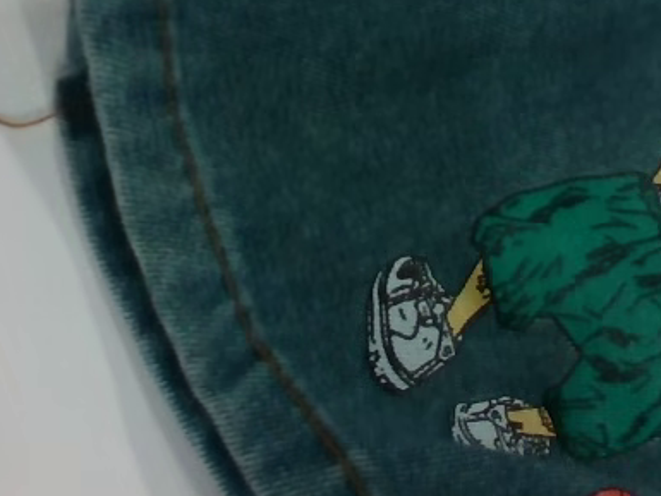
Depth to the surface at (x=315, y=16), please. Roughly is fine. Roughly 8 inches
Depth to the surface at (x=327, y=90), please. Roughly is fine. Roughly 8 inches
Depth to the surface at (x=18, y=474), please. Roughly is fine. Roughly 7 inches
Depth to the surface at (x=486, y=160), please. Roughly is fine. Roughly 9 inches
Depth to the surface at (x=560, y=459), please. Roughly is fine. Roughly 9 inches
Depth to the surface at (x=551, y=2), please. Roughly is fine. Roughly 9 inches
